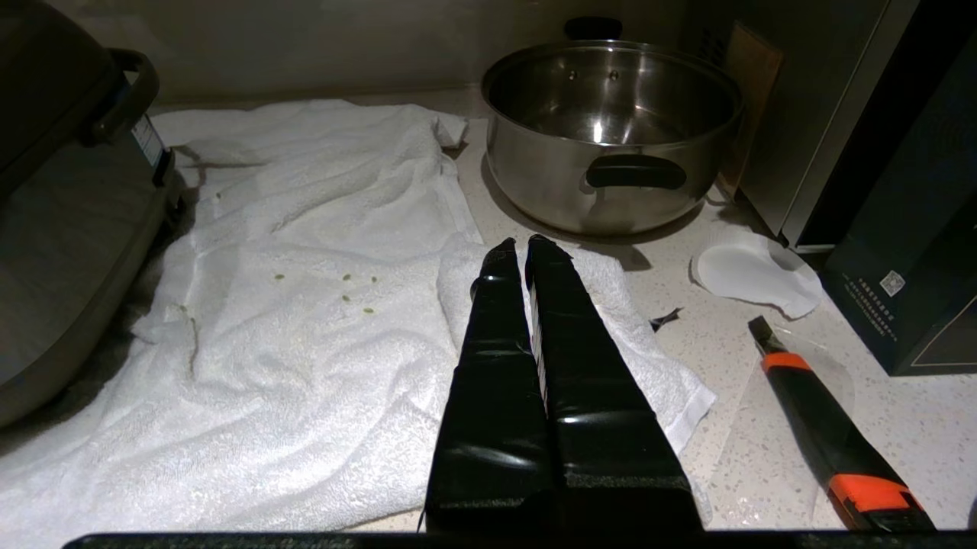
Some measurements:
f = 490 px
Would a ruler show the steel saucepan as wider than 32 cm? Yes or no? No
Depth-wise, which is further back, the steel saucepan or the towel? That's the steel saucepan.
